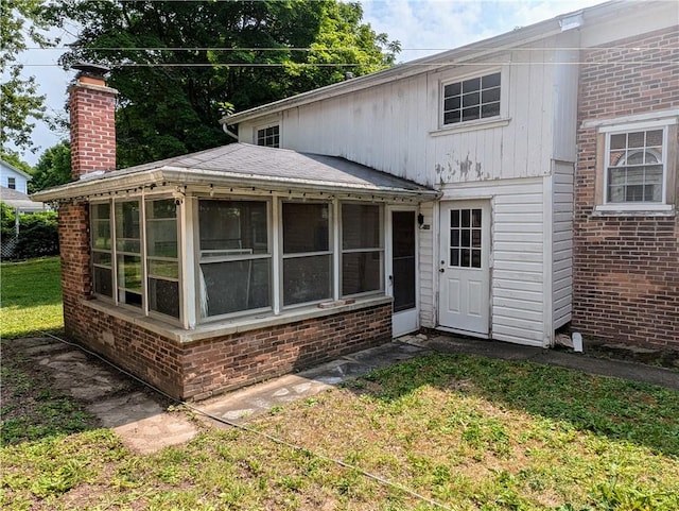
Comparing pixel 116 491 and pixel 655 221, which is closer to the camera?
pixel 116 491

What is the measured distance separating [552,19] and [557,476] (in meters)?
5.61

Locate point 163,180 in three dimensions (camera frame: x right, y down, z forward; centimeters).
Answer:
(-169, -72, 416)

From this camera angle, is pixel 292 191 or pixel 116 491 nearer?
pixel 116 491

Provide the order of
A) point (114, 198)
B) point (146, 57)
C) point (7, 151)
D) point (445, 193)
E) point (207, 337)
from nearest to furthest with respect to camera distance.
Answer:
point (207, 337), point (114, 198), point (445, 193), point (146, 57), point (7, 151)

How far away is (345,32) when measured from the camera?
17.9 meters

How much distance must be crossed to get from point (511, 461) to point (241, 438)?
2.34m

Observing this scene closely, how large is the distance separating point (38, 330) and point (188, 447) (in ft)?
20.3

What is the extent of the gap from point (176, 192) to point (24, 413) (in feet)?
9.16

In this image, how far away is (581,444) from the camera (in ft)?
12.3

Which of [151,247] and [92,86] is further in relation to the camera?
[92,86]

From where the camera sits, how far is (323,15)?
16.2 meters

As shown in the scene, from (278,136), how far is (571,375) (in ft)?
27.9

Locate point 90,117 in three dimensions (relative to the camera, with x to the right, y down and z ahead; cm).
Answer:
(-413, -229, 717)

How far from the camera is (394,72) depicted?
7785 millimetres

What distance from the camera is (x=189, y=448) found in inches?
149

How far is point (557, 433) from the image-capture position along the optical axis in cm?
394

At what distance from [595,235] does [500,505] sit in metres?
5.30

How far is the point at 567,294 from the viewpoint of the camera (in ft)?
23.0

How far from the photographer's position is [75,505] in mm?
3025

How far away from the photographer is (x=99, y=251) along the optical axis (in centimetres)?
674

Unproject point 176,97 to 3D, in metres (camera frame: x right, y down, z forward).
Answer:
(-5.57, -5.40, 14.78)

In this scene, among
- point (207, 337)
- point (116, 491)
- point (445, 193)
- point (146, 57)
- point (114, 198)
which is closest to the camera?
point (116, 491)
